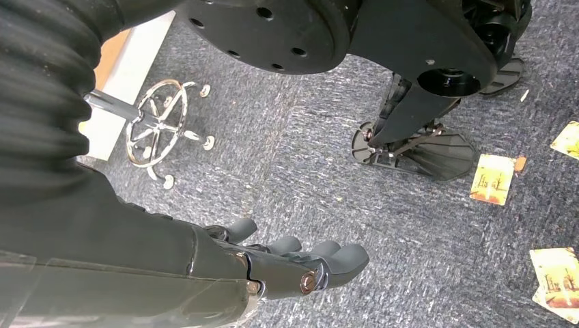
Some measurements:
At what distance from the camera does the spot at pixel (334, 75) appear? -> 797 millimeters.
